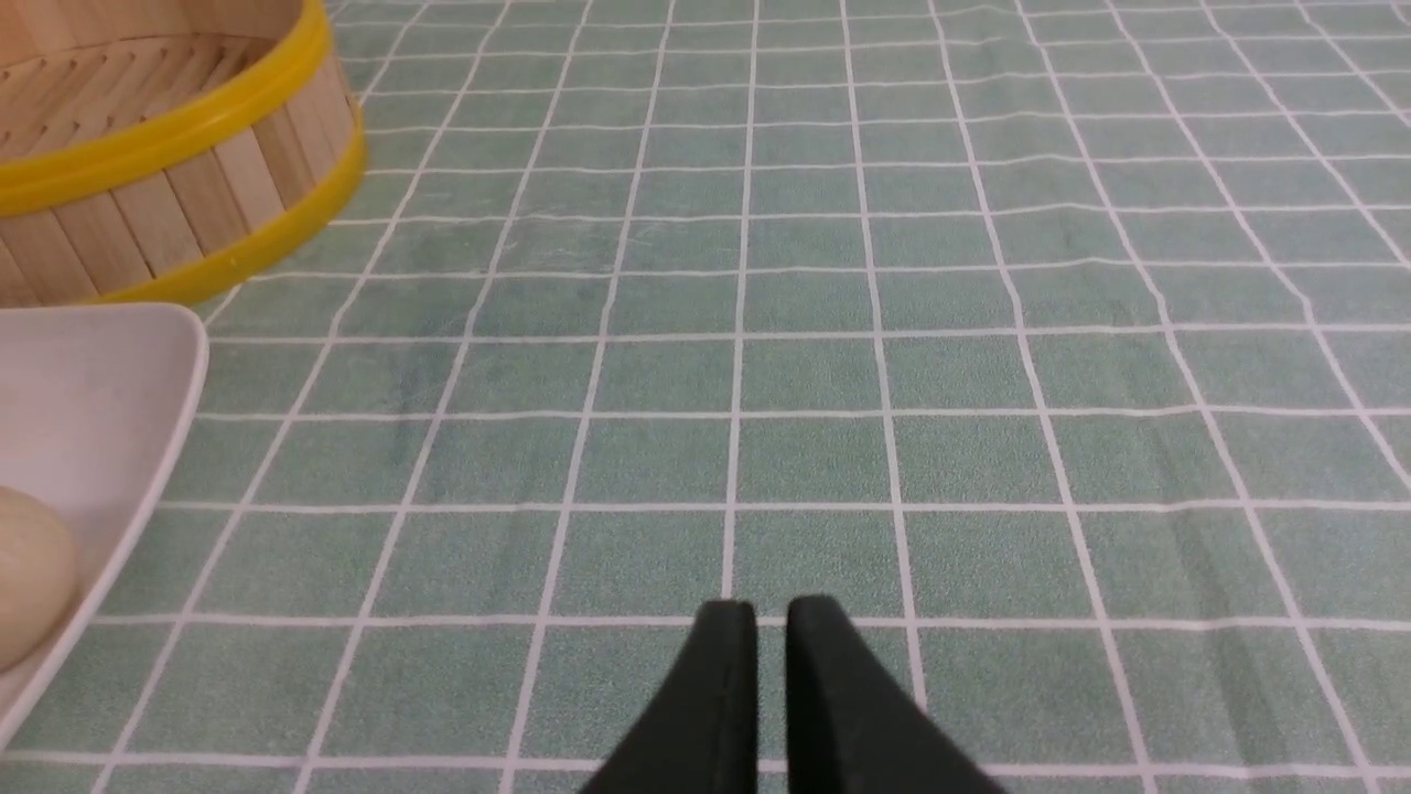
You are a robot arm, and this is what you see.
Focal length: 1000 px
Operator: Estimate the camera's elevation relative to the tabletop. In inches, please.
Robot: 8.4 in.
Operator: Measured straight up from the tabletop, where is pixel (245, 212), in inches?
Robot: 1.0 in.
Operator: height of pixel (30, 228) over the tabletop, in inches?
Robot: 1.8 in.
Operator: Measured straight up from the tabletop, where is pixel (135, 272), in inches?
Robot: 0.7 in.
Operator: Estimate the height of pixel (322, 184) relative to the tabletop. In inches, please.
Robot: 0.6 in.
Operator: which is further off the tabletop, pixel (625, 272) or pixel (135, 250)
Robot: Pixel (135, 250).
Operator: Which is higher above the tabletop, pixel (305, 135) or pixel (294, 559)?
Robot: Pixel (305, 135).
